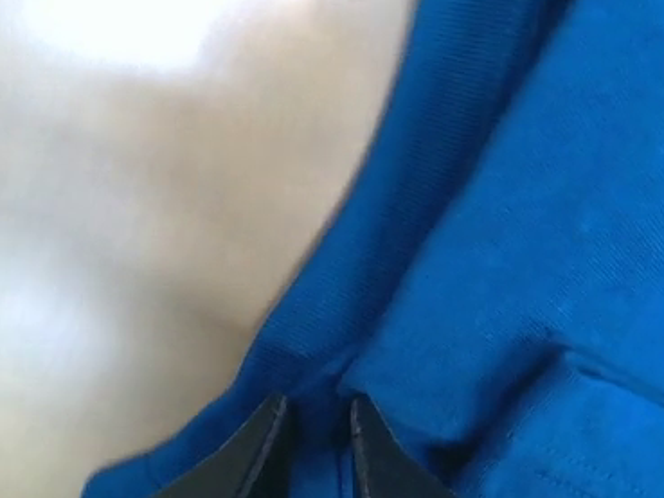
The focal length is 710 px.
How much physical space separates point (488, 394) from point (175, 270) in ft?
0.234

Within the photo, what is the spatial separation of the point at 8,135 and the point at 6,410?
2.19 inches

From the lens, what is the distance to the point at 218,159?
140 mm

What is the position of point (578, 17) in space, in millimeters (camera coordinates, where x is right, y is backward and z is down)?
(47, -138, -44)

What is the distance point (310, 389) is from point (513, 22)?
83 mm

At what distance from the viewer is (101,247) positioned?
141mm

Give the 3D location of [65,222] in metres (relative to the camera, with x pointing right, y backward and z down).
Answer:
(-0.052, -0.139, -0.005)

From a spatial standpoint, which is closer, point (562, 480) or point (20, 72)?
point (20, 72)

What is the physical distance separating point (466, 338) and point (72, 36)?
0.313ft

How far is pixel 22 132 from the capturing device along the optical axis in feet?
0.443

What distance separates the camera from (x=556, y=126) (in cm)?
14.1

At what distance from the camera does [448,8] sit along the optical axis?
0.456 feet

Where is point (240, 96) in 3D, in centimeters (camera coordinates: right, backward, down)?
(-1.8, -13.9, -2.9)

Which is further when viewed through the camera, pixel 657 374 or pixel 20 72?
pixel 657 374

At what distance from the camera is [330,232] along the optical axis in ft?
0.475

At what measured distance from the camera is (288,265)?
0.480ft

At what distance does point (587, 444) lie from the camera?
154 millimetres

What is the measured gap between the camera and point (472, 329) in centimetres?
14.6

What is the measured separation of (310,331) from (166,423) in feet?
0.122
